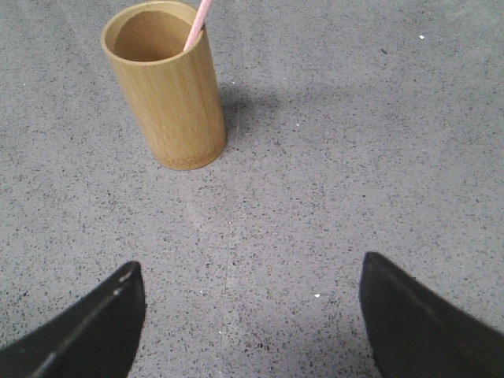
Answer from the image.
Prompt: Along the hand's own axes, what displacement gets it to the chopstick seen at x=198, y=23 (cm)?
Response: left by 4.2cm; up by 7.8cm; forward by 20.8cm

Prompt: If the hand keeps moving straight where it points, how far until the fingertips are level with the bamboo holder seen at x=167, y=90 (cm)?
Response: 20.0cm

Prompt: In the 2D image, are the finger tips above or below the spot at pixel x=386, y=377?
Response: above

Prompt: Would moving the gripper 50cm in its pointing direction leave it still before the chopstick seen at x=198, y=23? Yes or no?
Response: no

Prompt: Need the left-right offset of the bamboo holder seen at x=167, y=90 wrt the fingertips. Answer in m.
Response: left by 0.067m

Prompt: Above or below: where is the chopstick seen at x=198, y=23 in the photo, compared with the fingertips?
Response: above

